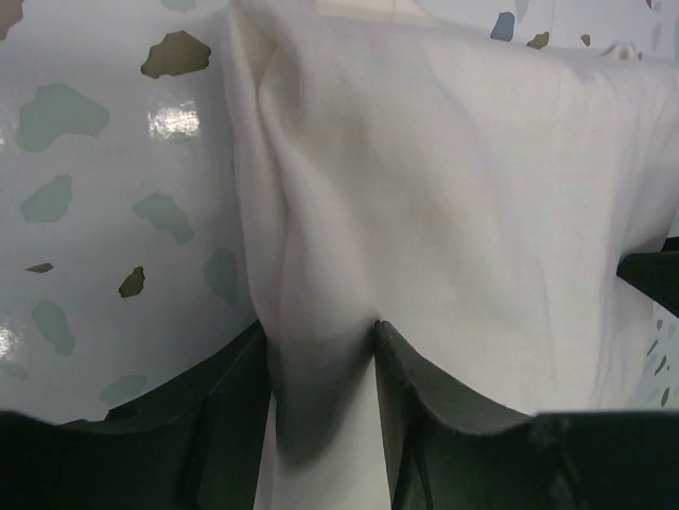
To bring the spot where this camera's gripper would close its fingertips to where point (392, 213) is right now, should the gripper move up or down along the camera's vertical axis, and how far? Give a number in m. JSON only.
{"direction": "up", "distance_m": 0.038}

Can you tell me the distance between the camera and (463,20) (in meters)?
0.160

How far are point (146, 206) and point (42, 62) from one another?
42 millimetres

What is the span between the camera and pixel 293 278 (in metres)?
0.117

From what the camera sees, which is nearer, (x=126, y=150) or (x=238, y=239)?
(x=126, y=150)

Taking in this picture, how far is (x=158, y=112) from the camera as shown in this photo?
117 millimetres

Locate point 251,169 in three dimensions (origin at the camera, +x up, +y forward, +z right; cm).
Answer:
(2.3, 10.8, -2.5)

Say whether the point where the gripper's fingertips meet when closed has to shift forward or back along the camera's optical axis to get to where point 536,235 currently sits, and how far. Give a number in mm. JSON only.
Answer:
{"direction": "forward", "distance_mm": 20}

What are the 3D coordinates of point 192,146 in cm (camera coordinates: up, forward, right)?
(3.4, 12.3, -4.6)

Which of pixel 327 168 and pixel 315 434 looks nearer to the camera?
pixel 327 168

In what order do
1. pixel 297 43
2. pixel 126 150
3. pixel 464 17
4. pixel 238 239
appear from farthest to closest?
pixel 464 17 → pixel 238 239 → pixel 126 150 → pixel 297 43

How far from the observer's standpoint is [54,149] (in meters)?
0.107

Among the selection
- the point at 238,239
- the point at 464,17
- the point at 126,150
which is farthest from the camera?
the point at 464,17

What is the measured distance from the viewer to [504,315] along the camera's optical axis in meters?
0.162

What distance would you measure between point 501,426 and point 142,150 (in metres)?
0.113

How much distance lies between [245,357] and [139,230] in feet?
0.174

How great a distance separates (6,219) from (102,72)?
4.6cm

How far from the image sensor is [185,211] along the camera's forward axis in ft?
0.418

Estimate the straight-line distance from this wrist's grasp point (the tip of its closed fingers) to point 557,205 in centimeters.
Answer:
10.9

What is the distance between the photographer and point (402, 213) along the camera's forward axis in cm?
12.5

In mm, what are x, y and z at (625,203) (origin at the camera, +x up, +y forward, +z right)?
(27, 202, 138)

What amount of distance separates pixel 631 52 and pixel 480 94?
146 millimetres

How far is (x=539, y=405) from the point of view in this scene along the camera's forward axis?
193 mm

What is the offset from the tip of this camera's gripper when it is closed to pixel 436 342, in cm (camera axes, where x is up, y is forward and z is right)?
(-0.7, 0.4, 4.1)

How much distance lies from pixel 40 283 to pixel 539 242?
0.573 ft

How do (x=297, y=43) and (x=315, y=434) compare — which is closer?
(x=297, y=43)

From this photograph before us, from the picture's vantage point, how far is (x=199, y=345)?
0.141 meters
